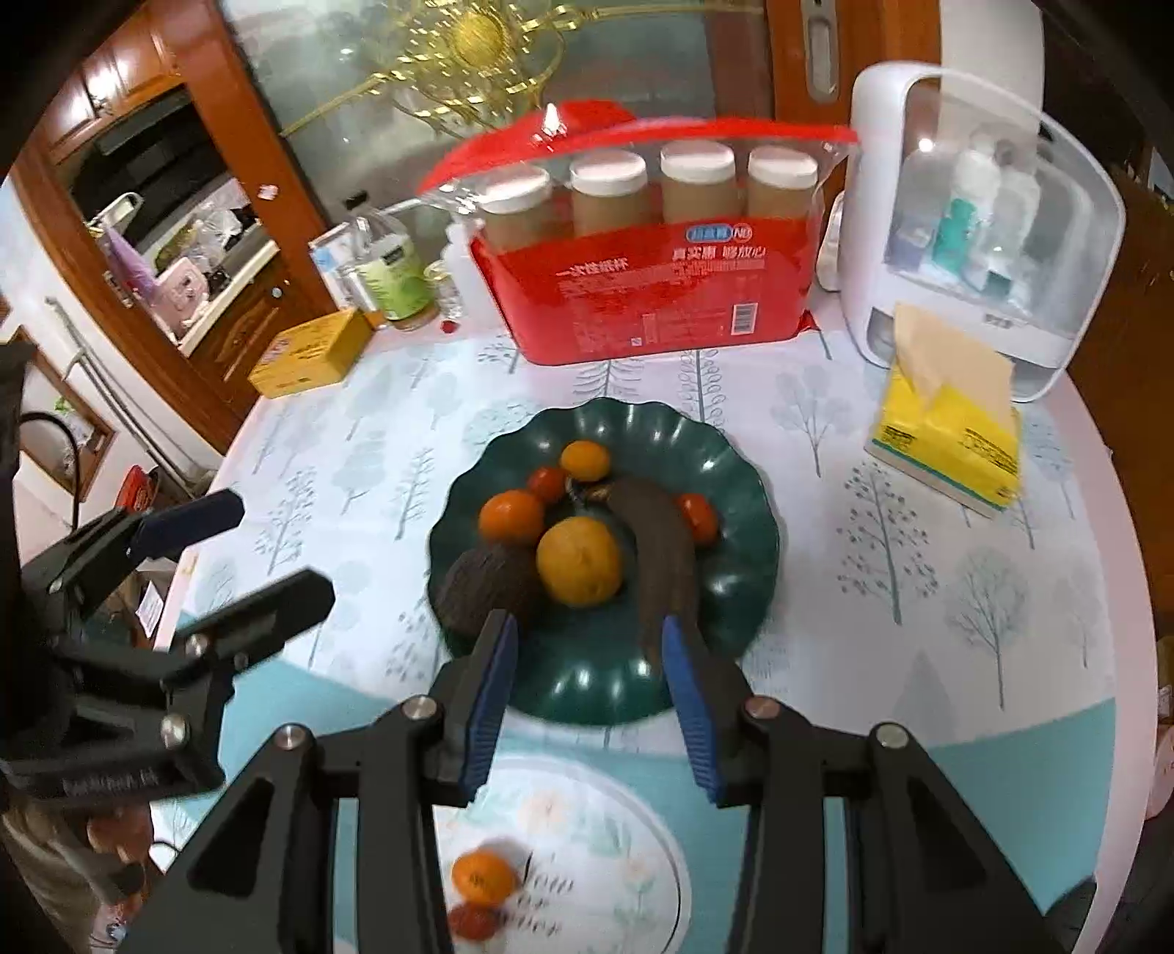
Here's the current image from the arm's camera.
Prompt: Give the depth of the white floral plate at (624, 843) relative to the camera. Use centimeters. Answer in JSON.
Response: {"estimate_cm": 21.6}

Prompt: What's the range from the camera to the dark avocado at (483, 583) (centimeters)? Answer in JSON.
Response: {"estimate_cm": 25.8}

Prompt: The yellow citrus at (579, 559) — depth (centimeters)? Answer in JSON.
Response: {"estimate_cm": 25.7}

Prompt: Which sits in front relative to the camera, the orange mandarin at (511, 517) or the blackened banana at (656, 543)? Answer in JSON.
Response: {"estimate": "blackened banana"}

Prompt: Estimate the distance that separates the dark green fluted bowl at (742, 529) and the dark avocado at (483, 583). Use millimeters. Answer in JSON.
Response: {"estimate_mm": 170}

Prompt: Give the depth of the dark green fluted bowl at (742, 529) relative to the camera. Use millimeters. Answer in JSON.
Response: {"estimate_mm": 288}

